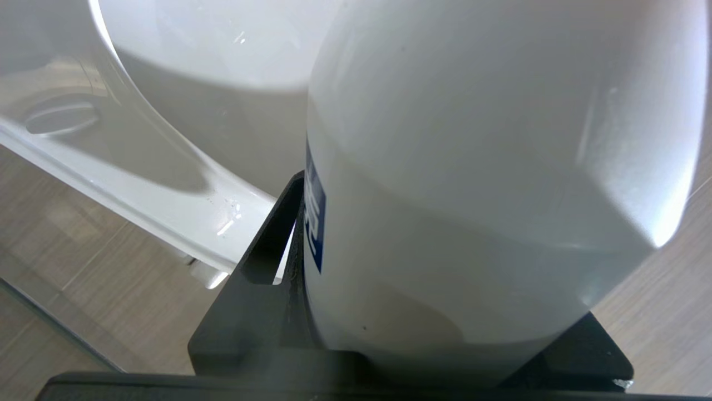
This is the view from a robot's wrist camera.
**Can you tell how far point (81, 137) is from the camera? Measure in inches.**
9.7 inches.

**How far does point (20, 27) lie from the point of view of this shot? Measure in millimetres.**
222 millimetres.

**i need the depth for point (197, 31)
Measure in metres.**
0.264 metres.

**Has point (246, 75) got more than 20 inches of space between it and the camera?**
Nope.

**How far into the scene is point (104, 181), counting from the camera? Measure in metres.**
0.252 metres.

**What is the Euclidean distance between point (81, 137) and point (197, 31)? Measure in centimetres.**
11.1 centimetres.

